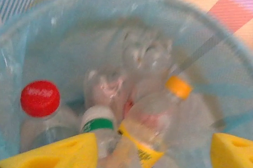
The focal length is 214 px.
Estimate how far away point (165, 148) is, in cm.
24.0
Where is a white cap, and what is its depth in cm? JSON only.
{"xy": [98, 112], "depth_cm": 24.0}
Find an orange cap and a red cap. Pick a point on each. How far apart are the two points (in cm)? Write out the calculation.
Orange cap: at (178, 86), depth ≈ 24.1 cm
Red cap: at (40, 98), depth ≈ 17.7 cm
Difference across the image ≈ 12.4 cm
Depth difference = 24.1 − 17.7 = 6.4 cm
Total distance = √(difference across the image² + depth difference²) = √(12.4² + 6.4²) = 14.0 cm
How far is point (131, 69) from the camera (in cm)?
24.0
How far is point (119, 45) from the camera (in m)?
0.257
